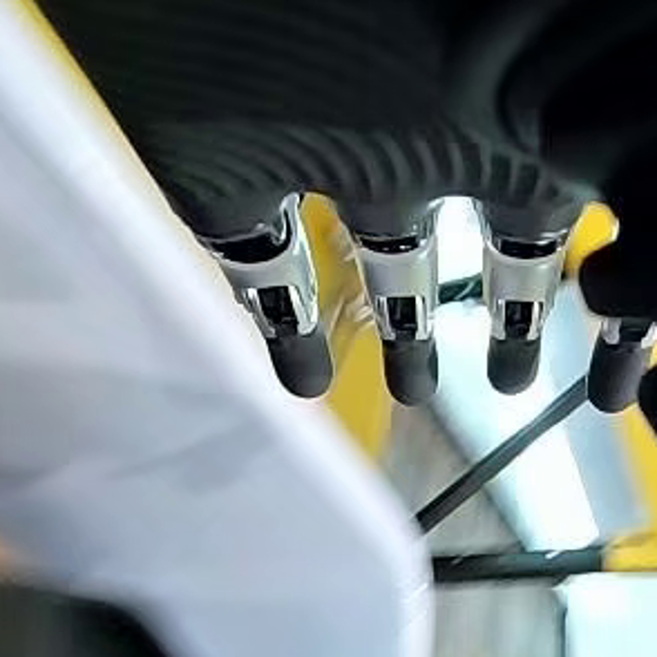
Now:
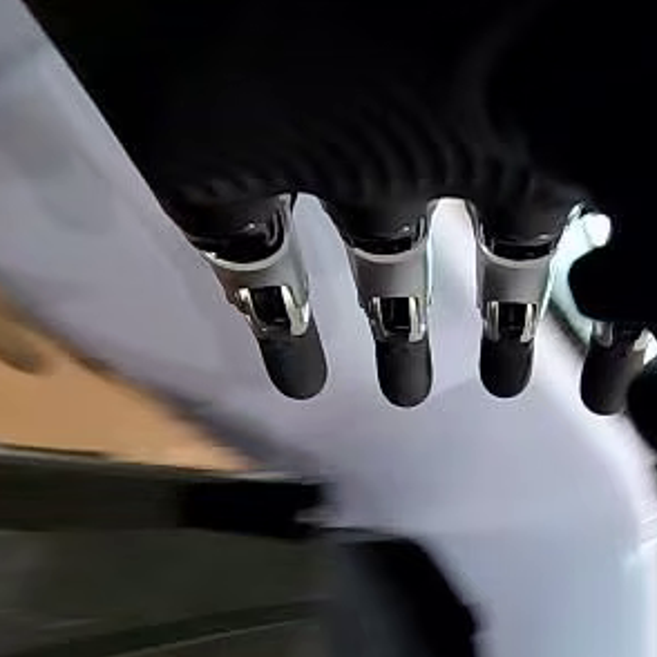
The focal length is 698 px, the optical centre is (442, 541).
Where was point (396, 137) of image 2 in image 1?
on the gripper
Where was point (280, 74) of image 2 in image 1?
on the gripper
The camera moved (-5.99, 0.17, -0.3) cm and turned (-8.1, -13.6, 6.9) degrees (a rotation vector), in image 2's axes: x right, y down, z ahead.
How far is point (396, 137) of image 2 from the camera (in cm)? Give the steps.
Match in image 1: it moves with the camera, so can't triangulate
Depth by eye ≈ 6.9 cm
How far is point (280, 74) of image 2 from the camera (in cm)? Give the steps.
Match in image 1: it moves with the camera, so can't triangulate
Depth by eye ≈ 6.4 cm
